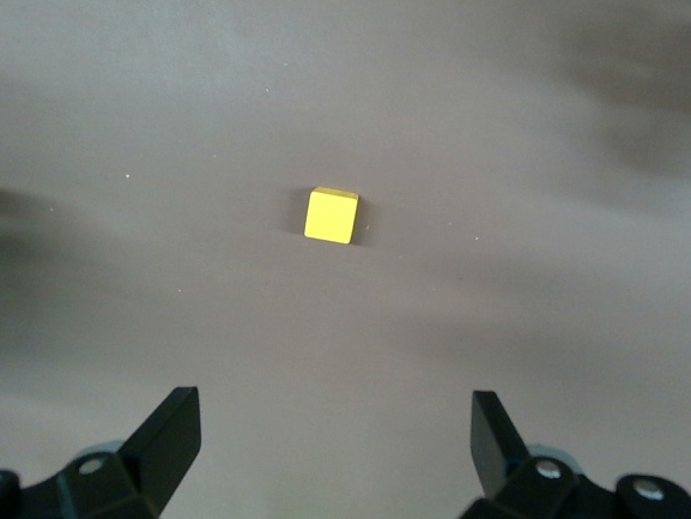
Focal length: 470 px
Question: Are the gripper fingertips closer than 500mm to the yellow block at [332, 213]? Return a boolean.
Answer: True

